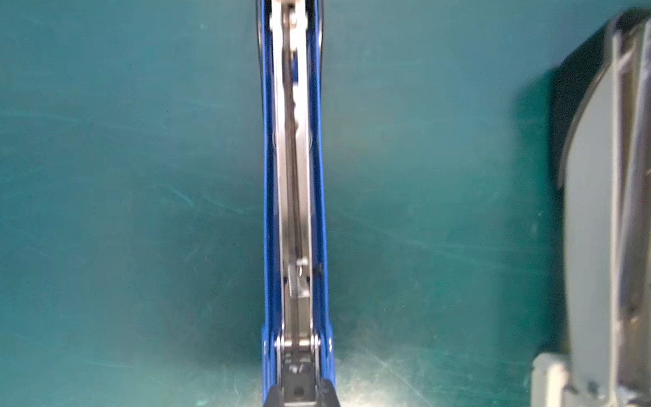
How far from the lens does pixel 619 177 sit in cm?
11.5

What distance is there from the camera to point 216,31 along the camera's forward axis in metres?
0.14

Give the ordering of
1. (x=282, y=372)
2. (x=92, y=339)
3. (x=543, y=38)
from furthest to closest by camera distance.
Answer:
1. (x=543, y=38)
2. (x=92, y=339)
3. (x=282, y=372)

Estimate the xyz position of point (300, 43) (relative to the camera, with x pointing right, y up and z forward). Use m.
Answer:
(-0.010, 0.056, 0.109)

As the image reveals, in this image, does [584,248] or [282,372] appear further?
[584,248]

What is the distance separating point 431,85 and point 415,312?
10.2cm

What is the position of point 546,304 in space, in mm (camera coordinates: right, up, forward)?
(101, -44, 135)

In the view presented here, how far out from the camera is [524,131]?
0.477 ft

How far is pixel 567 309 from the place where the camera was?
122 mm

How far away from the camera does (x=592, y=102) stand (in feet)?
0.42

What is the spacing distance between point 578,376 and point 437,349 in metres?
0.05

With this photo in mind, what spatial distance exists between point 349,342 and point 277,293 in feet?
0.16

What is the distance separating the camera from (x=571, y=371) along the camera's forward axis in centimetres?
12.0

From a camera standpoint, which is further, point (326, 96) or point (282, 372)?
point (326, 96)

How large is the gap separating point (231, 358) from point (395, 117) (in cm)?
13.3

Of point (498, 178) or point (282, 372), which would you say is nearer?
point (282, 372)

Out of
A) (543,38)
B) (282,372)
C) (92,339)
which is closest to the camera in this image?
(282,372)

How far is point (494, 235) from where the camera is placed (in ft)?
0.45

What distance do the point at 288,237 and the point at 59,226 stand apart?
4.66 inches

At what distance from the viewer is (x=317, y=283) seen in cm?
9.9

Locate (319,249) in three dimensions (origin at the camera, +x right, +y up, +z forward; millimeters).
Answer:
(-3, -16, 102)

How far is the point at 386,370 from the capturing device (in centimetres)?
12.4

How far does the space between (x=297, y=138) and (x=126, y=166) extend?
0.297ft
